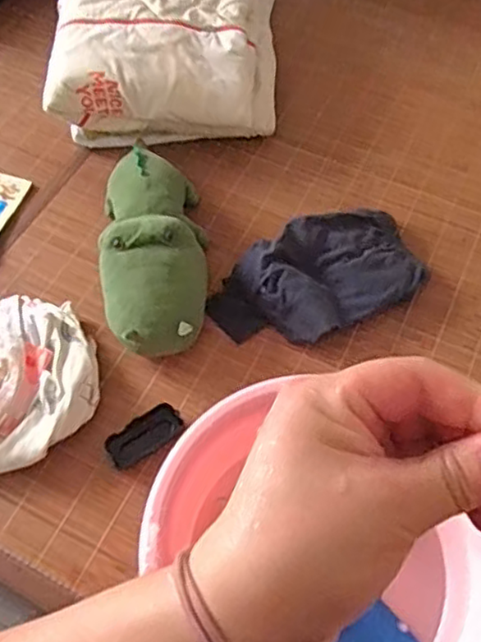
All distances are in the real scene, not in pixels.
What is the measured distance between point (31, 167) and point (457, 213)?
79.6 centimetres

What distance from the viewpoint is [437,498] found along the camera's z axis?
201mm

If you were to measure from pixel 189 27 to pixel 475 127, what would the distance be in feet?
1.956

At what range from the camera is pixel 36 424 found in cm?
91.7

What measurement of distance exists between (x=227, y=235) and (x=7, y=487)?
52.8 centimetres

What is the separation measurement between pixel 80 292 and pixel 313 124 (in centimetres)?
56.6

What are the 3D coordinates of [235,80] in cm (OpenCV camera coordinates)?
(-0.8, -43.1, 115.0)

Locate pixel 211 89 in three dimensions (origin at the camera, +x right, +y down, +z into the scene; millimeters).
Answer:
(-52, -412, 1144)

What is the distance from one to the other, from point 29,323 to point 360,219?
564 mm

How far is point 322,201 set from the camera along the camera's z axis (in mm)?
1187

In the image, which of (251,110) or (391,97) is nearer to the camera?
(251,110)

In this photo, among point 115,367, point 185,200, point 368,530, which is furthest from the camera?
point 185,200

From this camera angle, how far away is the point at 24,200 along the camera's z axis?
1189 mm

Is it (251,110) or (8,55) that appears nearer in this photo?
(251,110)

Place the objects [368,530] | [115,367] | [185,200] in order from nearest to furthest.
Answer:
[368,530], [115,367], [185,200]

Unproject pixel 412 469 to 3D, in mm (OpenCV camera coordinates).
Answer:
(53, 45, 204)

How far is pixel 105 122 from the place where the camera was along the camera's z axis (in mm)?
1194

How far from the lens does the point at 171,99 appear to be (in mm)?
1148

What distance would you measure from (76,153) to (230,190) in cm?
30.6

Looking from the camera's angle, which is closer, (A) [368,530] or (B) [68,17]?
(A) [368,530]

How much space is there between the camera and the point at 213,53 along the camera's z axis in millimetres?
1170

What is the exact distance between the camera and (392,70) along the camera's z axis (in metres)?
1.414

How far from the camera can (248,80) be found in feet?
3.846
